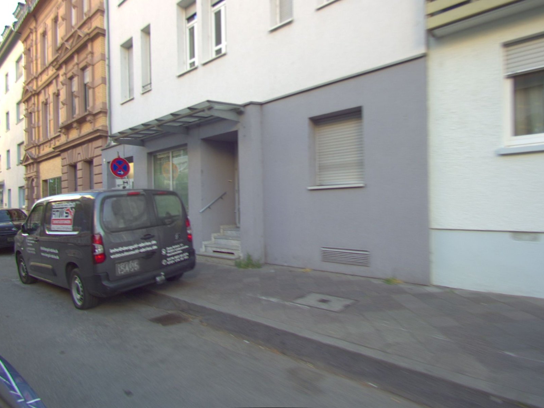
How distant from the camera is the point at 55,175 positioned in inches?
686

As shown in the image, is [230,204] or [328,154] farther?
[230,204]

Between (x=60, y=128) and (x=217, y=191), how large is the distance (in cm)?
1337

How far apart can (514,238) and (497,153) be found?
3.74 ft

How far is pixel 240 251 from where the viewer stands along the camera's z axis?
307 inches

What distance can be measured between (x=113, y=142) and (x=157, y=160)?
10.5ft

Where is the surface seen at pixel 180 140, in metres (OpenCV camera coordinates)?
(-2.44, -1.64, 9.04)

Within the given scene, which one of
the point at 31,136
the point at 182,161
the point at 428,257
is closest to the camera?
the point at 428,257

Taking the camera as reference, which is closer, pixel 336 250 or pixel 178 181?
pixel 336 250

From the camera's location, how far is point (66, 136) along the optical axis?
1534cm

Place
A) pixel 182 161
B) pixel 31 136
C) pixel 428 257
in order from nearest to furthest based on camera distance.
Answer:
pixel 428 257 → pixel 182 161 → pixel 31 136

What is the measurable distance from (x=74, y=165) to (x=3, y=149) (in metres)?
16.8

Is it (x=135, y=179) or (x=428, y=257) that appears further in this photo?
(x=135, y=179)

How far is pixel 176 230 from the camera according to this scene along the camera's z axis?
5.65 m

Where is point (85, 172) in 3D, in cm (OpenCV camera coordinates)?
(-785, -127, 1434)

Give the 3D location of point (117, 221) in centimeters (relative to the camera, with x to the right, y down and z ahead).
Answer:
(-225, 24, 496)

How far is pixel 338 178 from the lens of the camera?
651cm

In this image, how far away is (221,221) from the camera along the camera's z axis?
874 cm

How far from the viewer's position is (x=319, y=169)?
6.80 metres

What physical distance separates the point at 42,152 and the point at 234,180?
1553 cm

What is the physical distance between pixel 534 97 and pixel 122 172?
9.70 metres

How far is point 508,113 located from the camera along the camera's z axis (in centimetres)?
464

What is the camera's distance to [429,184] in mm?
5148
